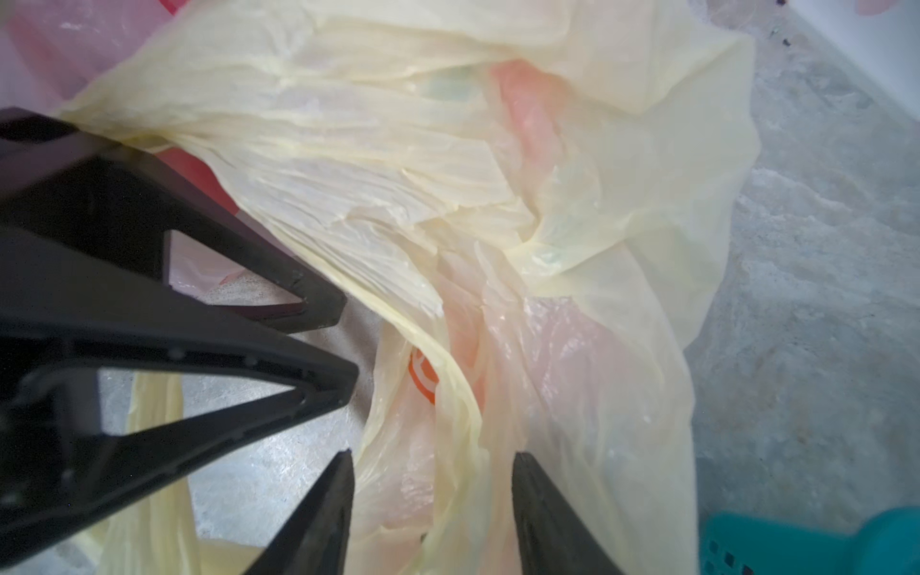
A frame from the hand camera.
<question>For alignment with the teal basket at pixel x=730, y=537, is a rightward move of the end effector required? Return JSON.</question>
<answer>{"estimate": true}</answer>
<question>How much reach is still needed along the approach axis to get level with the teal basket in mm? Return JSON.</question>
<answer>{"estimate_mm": 45}</answer>
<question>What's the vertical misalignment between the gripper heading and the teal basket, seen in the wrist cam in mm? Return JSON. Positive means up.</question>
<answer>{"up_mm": -115}</answer>
